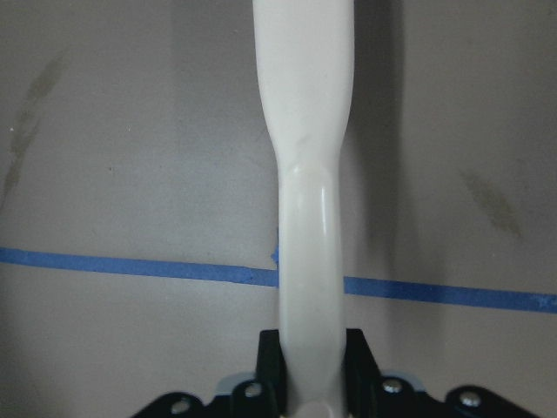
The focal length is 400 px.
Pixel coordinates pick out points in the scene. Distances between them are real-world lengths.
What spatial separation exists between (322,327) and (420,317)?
9.7cm

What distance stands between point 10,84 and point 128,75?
78 millimetres

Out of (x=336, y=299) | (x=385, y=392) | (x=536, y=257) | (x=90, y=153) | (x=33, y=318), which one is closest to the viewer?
(x=385, y=392)

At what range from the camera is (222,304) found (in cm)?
23.8

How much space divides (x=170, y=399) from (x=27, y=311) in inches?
8.43

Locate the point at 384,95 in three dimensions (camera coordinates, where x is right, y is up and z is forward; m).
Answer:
(0.052, 0.057, 0.202)

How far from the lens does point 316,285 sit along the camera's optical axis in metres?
0.144

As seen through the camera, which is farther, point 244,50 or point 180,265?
point 180,265

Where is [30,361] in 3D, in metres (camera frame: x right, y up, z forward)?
(-0.170, -0.104, 0.274)

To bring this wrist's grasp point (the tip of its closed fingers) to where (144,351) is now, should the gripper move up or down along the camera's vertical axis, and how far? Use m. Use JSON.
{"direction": "down", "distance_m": 0.032}

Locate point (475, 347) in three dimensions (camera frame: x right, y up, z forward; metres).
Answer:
(0.103, -0.073, 0.214)

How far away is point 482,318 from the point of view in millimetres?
210

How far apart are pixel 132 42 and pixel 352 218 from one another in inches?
6.06

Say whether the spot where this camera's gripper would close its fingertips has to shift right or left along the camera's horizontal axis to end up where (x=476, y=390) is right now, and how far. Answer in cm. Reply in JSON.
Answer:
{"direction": "right", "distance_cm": 4.0}

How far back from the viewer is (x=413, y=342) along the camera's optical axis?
220mm

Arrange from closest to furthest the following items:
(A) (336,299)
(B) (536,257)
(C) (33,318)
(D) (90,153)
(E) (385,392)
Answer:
(E) (385,392), (A) (336,299), (B) (536,257), (D) (90,153), (C) (33,318)

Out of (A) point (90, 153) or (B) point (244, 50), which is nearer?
(B) point (244, 50)

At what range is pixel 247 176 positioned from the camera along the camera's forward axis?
0.729 ft

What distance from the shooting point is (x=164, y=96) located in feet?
0.735

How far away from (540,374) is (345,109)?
0.574 ft

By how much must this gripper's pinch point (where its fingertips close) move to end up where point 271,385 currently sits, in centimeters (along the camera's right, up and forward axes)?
(-1.4, 0.7, -4.3)

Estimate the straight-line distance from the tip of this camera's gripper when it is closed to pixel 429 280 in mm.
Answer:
87

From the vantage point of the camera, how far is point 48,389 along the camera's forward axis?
275 millimetres

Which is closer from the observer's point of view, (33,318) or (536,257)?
(536,257)

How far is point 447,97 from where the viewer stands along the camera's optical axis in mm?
197

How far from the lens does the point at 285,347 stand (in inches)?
5.74
